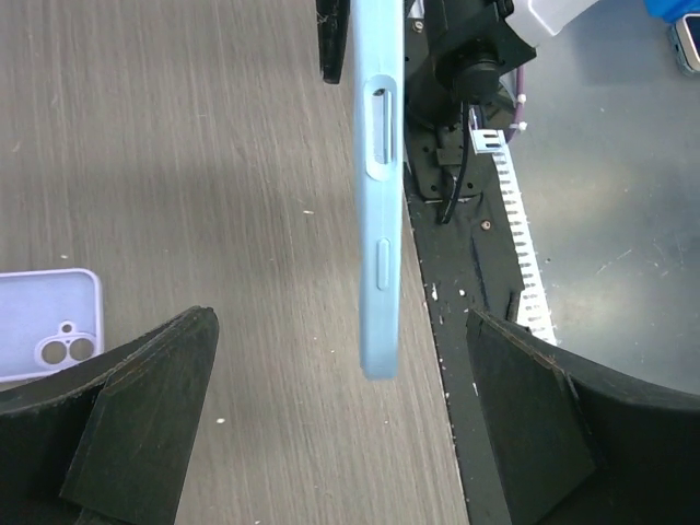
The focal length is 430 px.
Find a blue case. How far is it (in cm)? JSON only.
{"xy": [377, 19], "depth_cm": 10.2}
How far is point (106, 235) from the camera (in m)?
0.334
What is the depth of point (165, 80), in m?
0.372
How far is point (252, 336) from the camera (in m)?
0.347
